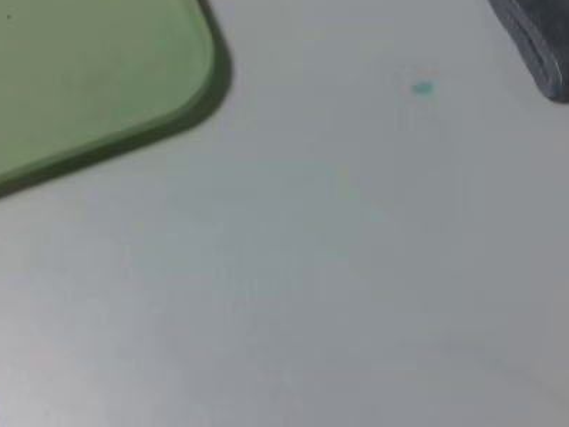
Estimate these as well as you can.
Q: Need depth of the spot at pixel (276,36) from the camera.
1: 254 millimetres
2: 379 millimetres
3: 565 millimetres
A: 2
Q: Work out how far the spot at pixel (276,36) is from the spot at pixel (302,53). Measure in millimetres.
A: 15 millimetres
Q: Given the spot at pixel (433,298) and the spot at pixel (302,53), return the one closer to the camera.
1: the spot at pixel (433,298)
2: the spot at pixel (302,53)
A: 1
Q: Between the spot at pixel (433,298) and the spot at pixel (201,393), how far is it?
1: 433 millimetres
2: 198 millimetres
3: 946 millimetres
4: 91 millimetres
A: 4
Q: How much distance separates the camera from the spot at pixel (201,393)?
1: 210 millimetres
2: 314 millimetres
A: 2
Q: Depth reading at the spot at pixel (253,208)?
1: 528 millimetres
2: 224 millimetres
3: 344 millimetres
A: 3
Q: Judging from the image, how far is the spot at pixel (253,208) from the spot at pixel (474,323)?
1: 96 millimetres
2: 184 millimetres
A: 1
